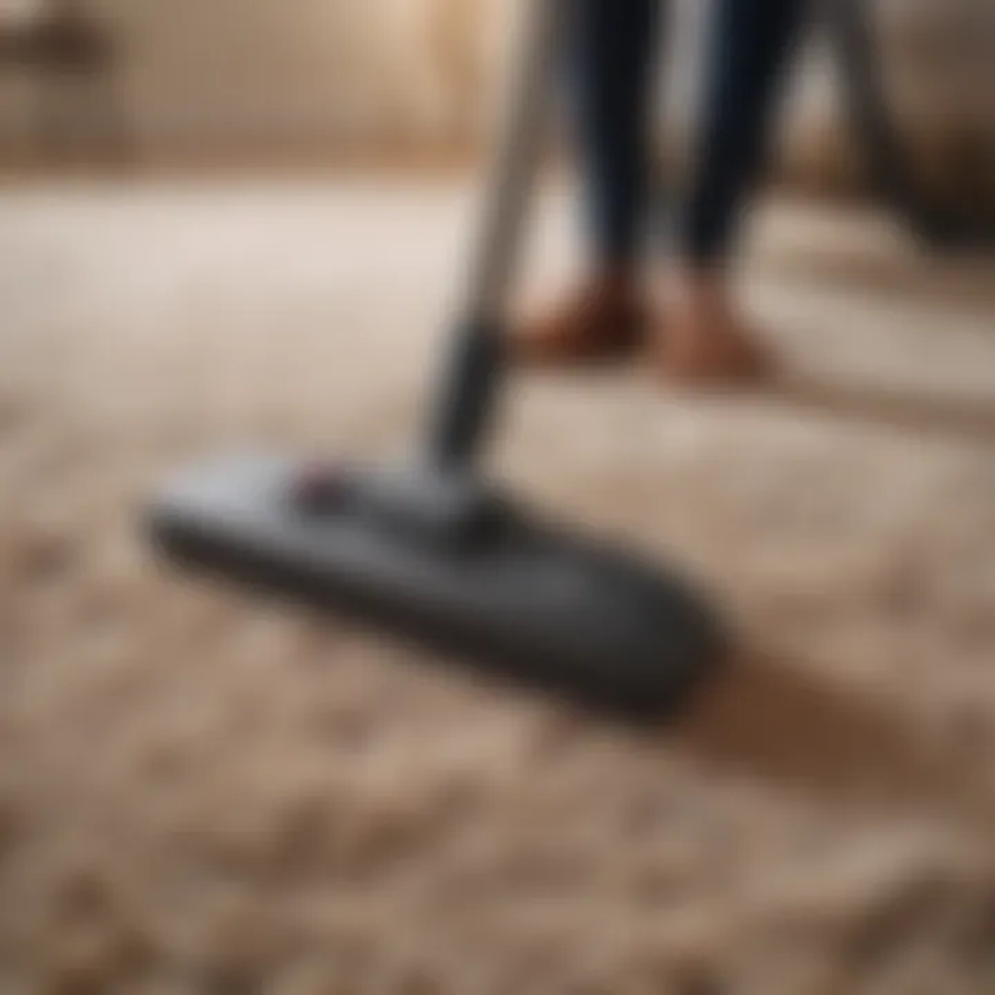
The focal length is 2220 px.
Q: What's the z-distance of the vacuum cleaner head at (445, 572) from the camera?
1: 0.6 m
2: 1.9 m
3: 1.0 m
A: 3
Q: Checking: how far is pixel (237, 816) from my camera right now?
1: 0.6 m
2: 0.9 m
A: 2
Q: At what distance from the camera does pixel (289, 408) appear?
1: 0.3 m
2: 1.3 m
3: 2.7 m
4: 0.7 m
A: 2
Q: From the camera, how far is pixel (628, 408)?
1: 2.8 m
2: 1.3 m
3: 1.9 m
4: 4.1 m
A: 2
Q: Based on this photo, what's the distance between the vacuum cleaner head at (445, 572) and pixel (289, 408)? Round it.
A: 0.3 m
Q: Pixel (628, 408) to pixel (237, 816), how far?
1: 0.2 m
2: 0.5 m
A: 2
